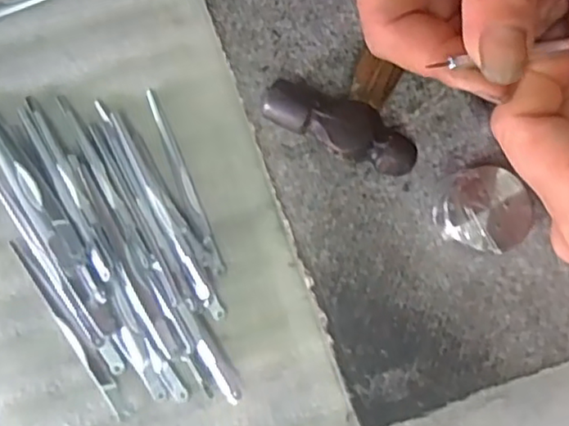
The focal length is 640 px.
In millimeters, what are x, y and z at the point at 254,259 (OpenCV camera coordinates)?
(-15, 22, 321)

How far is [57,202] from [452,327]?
0.630 feet

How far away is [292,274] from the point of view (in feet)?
1.048

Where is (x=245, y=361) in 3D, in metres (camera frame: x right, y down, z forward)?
(-0.018, 0.070, 0.314)

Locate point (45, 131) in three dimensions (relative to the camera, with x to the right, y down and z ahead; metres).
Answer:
(-0.121, -0.042, 0.327)

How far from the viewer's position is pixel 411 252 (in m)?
0.263

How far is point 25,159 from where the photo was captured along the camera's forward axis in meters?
0.323

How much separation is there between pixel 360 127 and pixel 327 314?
0.077 meters

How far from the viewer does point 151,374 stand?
1.002ft

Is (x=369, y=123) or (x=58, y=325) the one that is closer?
(x=369, y=123)

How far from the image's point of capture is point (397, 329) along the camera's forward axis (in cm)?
25.9

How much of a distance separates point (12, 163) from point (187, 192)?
0.088m

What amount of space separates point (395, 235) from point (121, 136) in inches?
5.80

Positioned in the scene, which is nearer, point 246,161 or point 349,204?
point 349,204

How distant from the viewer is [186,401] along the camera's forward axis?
1.025 feet

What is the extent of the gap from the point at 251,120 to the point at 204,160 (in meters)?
0.064

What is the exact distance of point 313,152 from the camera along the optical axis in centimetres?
26.9

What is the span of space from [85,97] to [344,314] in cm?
18.0

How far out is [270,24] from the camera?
0.276m

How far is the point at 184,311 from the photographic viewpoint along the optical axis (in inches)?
12.07
